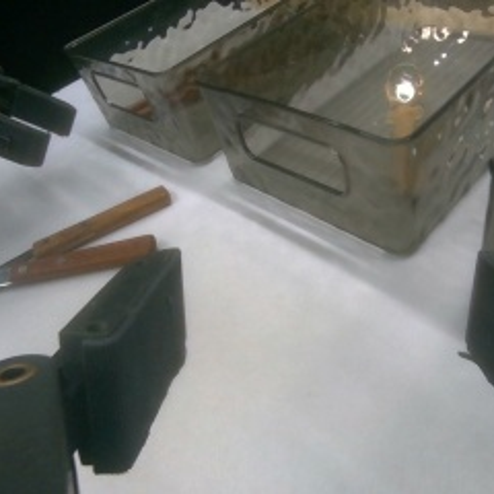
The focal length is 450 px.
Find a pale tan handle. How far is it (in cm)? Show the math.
Pixel: (153, 200)
Edge pixels: (33, 255), (168, 194)
Size in pixels = sqrt((168 - 33)**2 + (255 - 194)**2) = 148 px
Actual size ~ 9.8 cm
Depth = focal length * actual size / size in pixels = 450 * 9.8 / 148 = 29.8 cm
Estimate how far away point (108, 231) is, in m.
0.310
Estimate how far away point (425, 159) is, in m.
0.205
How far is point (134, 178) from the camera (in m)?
0.356
